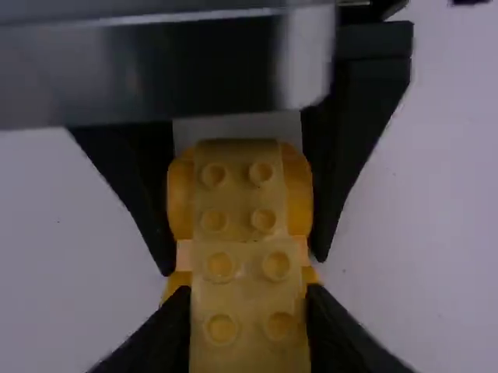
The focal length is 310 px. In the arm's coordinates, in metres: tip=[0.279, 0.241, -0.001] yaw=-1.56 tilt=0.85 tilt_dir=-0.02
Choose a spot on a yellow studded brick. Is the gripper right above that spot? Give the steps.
Yellow studded brick: pixel (250, 300)
Where the gripper would land: (252, 301)
Gap right in the picture ≈ -0.001 m
Gap up in the picture ≈ 0.000 m
Picture right, in the arm's axes = (cos(yaw), sin(yaw)) = (cos(-1.56), sin(-1.56)) = (0.011, -1.000)
Picture up, in the arm's axes = (-sin(yaw), cos(yaw)) = (1.000, 0.011)
Move = gap right · picture right + gap up · picture up = -0.001 · (0.011, -1.000) + 0.000 · (1.000, 0.011) = (0.000, 0.001) m
New position = tip + move = (0.279, 0.241) + (0.000, 0.001) = (0.279, 0.242) m
Distance to move = √(0.000² + 0.001²) = 0.001 m
Lined up (within 0.02 m)? 0.001 < 0.02, so yes
